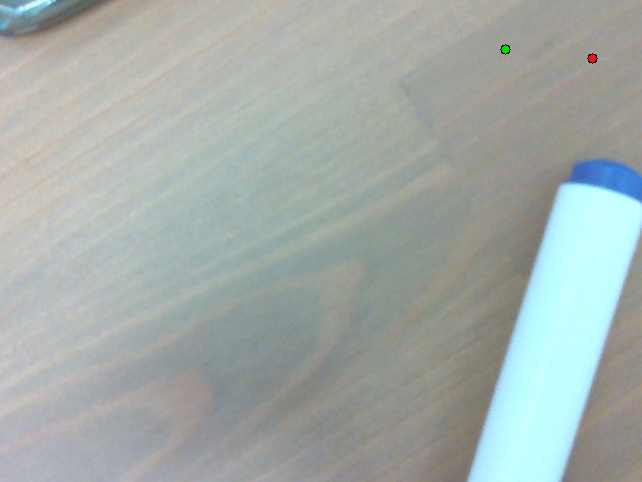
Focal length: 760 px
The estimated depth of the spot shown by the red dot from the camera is 15.7 cm.
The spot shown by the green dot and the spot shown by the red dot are 1.8 cm apart.
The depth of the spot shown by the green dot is 15.7 cm.
